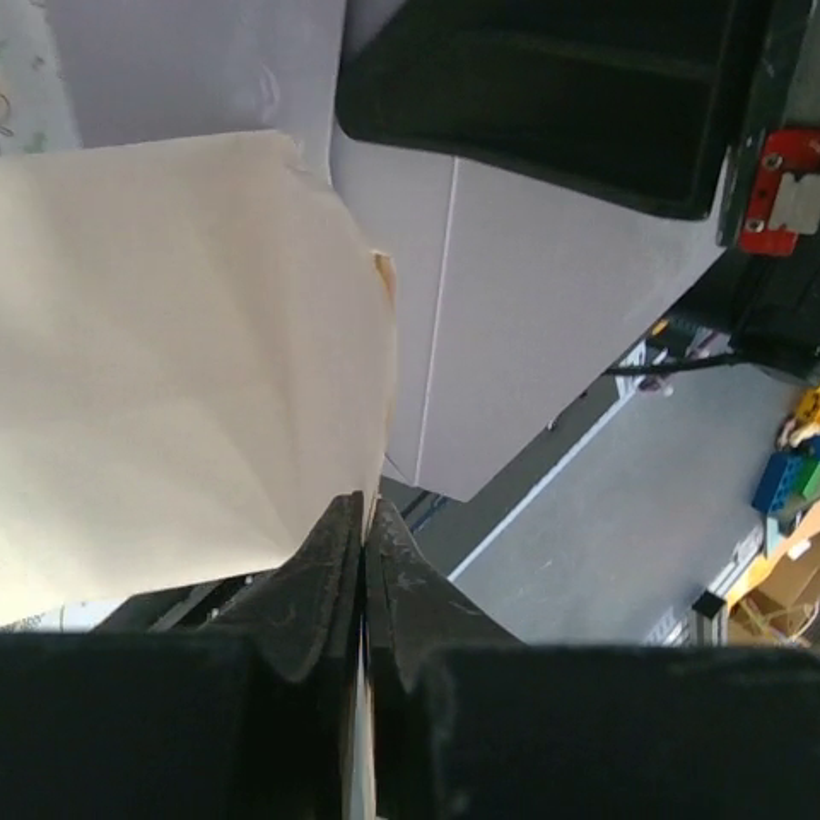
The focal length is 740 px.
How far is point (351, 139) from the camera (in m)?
0.163
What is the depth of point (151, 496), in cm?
19.5
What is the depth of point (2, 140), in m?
0.225
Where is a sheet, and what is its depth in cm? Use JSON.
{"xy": [130, 308], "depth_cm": 17.9}
